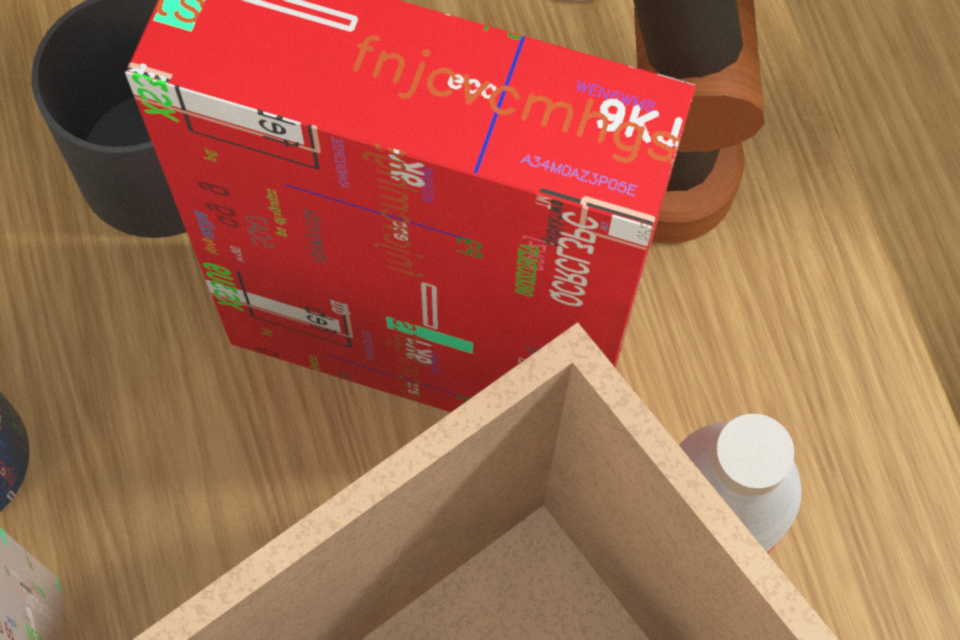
What's nearer the camera in this picture, the point at (606, 551) or the box @ (405, 184)? the box @ (405, 184)
Am I right that the point at (93, 525) is closer to the camera than the point at (717, 1), or not? no
Is the point at (467, 549) farther from the camera than the point at (601, 106)? yes
From the camera, how far is the point at (309, 358)? A rough figure will do. Don't use digits. eight hundred seventeen millimetres
i need the depth for the point at (515, 362)
A rough figure will do. Don't use digits. seven hundred twenty-five millimetres
